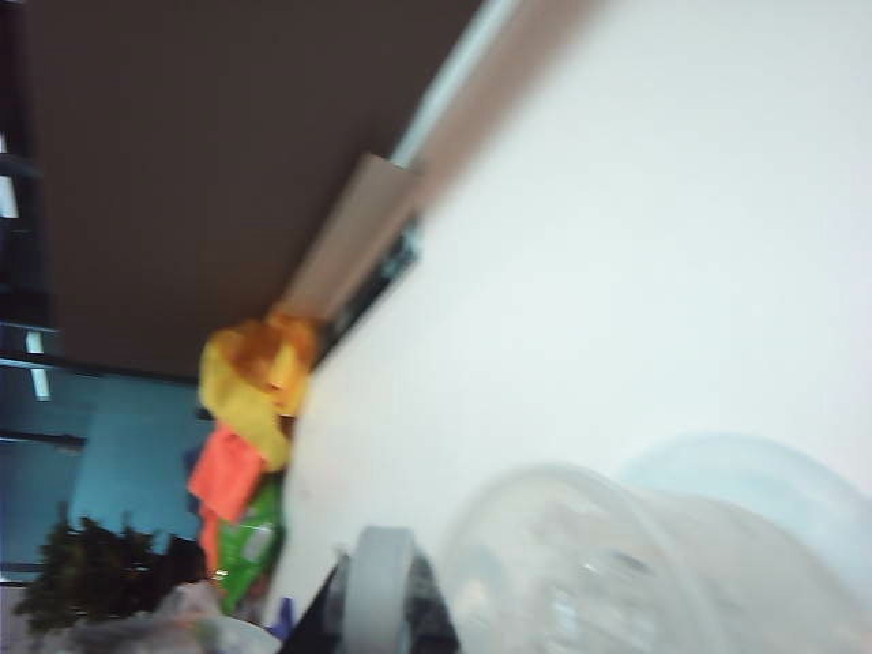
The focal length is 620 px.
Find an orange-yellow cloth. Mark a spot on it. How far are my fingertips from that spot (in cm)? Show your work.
Where the fingertips would meet: pixel (385, 566), depth ≈ 9.6 cm
Orange-yellow cloth: pixel (255, 364), depth ≈ 88.3 cm
Ahead = object depth - fingertip depth = 88.3 - 9.6 = 78.7 cm
Right of the fingertips ≈ -25.9 cm
Down from the fingertips ≈ 1.9 cm
Straight-line distance = sqrt(ahead^2 + right^2 + down^2) = sqrt(78.7^2 + (-25.9)^2 + 1.9^2) = 82.9 cm
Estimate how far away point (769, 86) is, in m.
0.242
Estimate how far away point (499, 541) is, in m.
0.215
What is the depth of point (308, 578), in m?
0.665
